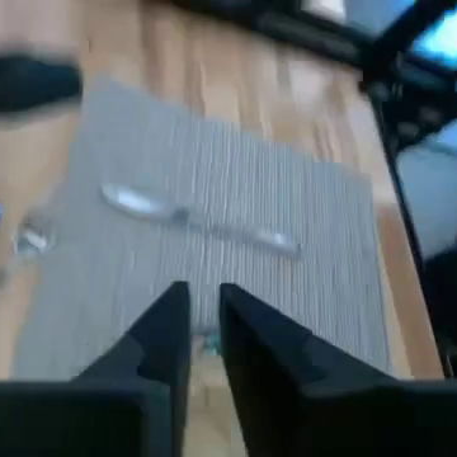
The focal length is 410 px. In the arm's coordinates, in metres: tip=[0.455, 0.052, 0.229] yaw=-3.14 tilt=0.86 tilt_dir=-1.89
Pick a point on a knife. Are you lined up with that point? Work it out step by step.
Knife: pixel (137, 203)
Going straight down, the gripper lands at: (82, 384)
Offset right in the picture ≈ 0.034 m
Offset up in the picture ≈ 0.160 m
Picture right, in the arm's axes = (cos(yaw), sin(yaw)) = (cos(-3.14), sin(-3.14)) = (-1.000, -0.002)
Picture up, in the arm's axes = (-sin(yaw), cos(yaw)) = (0.002, -1.000)
Move = offset right · picture right + offset up · picture up = 0.034 · (-1.000, -0.002) + 0.160 · (0.002, -1.000) = (-0.034, -0.160) m
Goal = tip + move = (0.455, 0.052) + (-0.034, -0.160) = (0.421, -0.108) m
Distance to move = √((-0.034)² + (-0.160)²) = 0.164 m
Lined up (within 0.02 m)? 0.164 ≥ 0.02, so no
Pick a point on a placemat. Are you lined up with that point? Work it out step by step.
Placemat: pixel (149, 146)
Going straight down, the gripper lands at: (82, 384)
Offset right in the picture ≈ 0.043 m
Offset up in the picture ≈ 0.227 m
Picture right, in the arm's axes = (cos(yaw), sin(yaw)) = (cos(-3.14), sin(-3.14)) = (-1.000, -0.002)
Picture up, in the arm's axes = (-sin(yaw), cos(yaw)) = (0.002, -1.000)
Move = offset right · picture right + offset up · picture up = 0.043 · (-1.000, -0.002) + 0.227 · (0.002, -1.000) = (-0.043, -0.227) m
Goal = tip + move = (0.455, 0.052) + (-0.043, -0.227) = (0.412, -0.175) m
Distance to move = √((-0.043)² + (-0.227)²) = 0.231 m
Lined up (within 0.02 m)? 0.231 ≥ 0.02, so no
